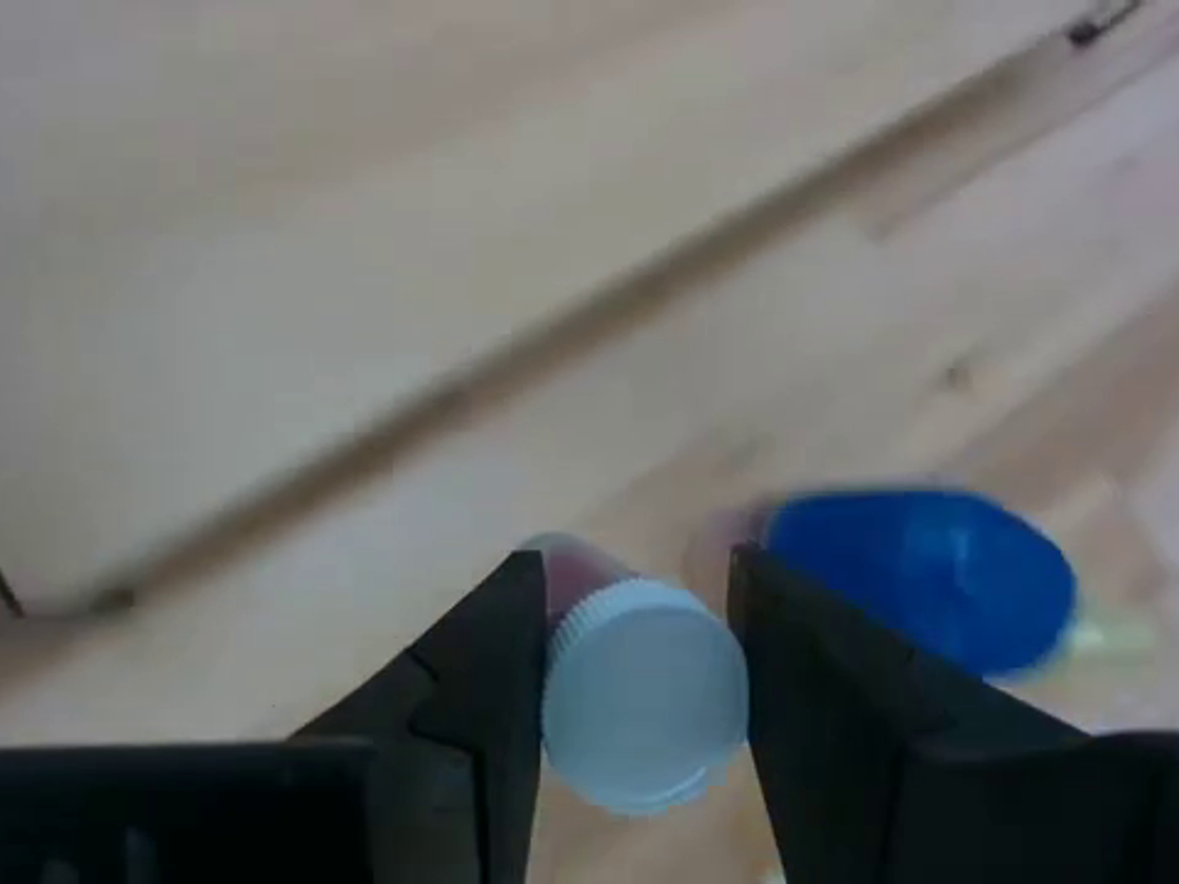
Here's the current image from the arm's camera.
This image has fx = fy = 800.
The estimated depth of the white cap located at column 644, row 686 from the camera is 0.09 m.
